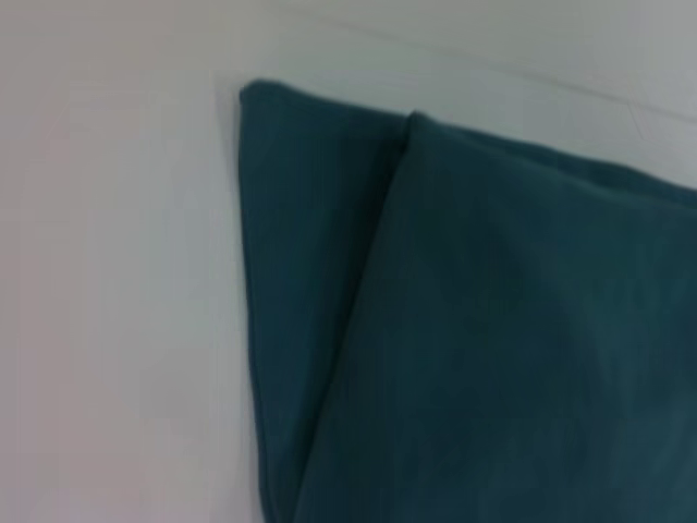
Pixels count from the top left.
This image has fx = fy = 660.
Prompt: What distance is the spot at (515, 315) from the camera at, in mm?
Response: The estimated depth of the spot at (515, 315) from the camera is 307 millimetres.

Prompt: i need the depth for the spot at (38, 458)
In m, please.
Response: The spot at (38, 458) has a depth from the camera of 0.216 metres.

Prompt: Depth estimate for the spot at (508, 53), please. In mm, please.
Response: From the viewpoint of this photo, the spot at (508, 53) is 411 millimetres away.

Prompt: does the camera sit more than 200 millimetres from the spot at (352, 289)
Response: yes

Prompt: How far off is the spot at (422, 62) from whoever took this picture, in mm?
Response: Along the camera's viewing axis, the spot at (422, 62) is 371 millimetres out.

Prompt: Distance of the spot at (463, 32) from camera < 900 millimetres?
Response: yes

